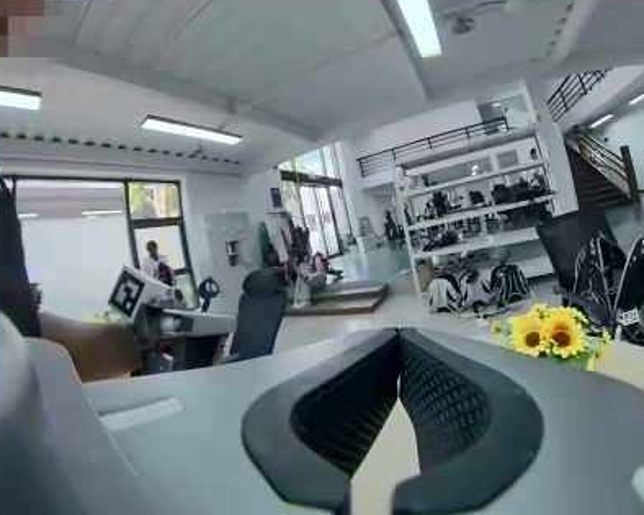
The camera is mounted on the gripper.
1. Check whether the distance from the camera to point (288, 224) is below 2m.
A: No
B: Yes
A: No
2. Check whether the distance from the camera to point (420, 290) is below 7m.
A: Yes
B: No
A: Yes
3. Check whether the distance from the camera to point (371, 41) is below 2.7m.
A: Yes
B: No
A: Yes
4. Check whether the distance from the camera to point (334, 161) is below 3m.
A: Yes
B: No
B: No
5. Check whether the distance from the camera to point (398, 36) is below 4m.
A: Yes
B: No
A: Yes
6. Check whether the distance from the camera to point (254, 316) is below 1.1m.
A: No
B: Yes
A: No
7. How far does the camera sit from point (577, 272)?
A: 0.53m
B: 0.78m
B: 0.78m
